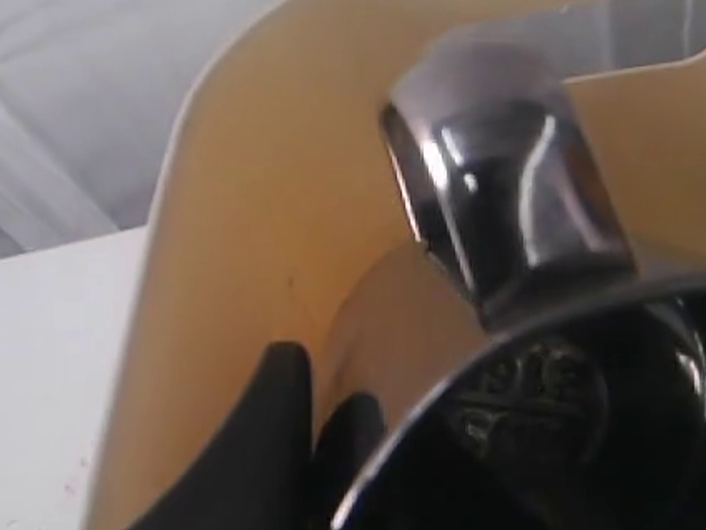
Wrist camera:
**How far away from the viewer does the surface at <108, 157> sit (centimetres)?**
42.1

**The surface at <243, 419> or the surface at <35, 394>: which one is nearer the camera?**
surface at <243, 419>

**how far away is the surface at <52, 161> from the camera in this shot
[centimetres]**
42.3

